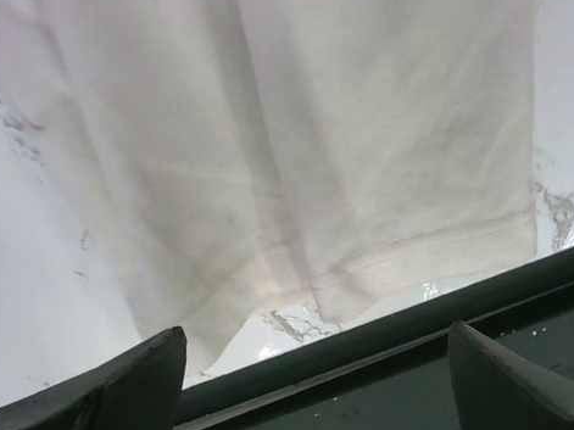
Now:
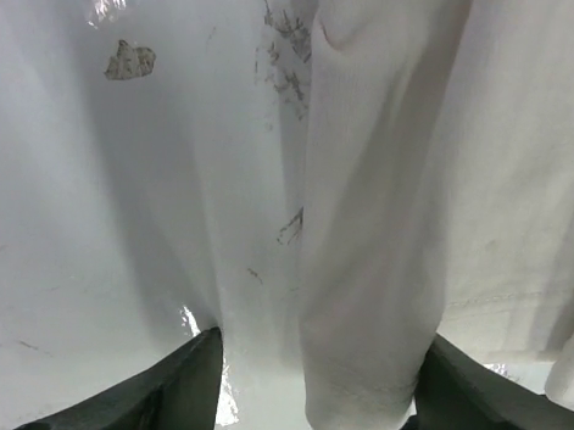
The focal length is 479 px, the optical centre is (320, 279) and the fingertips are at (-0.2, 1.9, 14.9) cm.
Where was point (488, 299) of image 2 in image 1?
[253, 254]
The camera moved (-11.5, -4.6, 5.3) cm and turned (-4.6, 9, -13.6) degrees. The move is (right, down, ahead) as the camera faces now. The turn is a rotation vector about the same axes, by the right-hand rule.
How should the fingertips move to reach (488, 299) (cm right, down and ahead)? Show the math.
In image 1: (253, 254)
Lens distortion: small
Corrected for the turn = (253, 254) rotated by (4.6, -9, 13.6) degrees = (187, 189)
Parallax in x = 187 − 488 = -301 px
Pixels from centre = 187 − 320 = -133 px
Depth = (focal length × move right − pixels from centre × move ahead) ÷ parallax = (479 × (-11.5) − (-133) × 5.3) ÷ (-301) = (-5508.5 − (-704.9)) ÷ (-301) = -4803.6 ÷ (-301) = 16.0 cm
Right of the camera = (x − centre x) × depth ÷ focal length = (488 − 320) × 16.0 ÷ 479 = 5.6 cm
Down from the camera = (y − centre y) × depth ÷ focal length = (299 − 279) × 16.0 ÷ 479 = 0.7 cm
From the fingertips = (right, down, depth) − fingertips = (5.6, 0.7, 16.0) − (-0.2, 1.9, 14.9) = (5.8, -1.2, 1.1) cm
Between the fingers? no
